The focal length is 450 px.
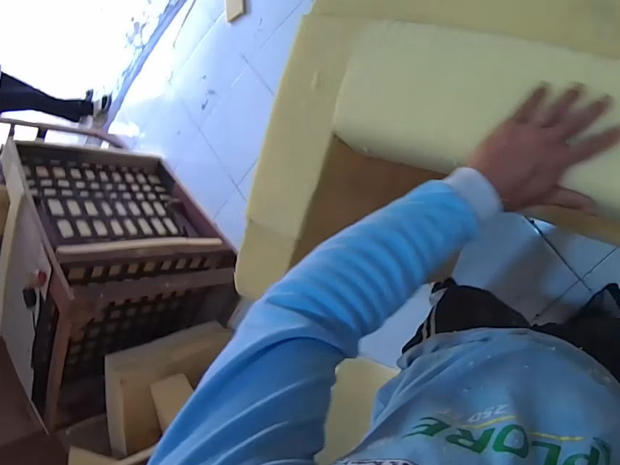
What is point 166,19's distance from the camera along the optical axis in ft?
8.11

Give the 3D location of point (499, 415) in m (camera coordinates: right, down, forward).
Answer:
(0.123, 0.125, 0.262)

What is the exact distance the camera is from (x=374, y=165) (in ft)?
2.49

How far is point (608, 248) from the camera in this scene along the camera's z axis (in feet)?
3.67

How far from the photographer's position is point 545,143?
15.42 inches

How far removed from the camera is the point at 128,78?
105.18 inches

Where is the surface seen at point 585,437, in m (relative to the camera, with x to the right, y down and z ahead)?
(0.178, 0.141, 0.235)

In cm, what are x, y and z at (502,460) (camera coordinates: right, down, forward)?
(10.1, 13.0, 20.9)

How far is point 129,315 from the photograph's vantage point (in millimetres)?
1721

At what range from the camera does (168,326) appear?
1.98 metres

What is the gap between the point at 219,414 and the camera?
24.8 centimetres

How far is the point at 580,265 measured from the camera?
3.829ft
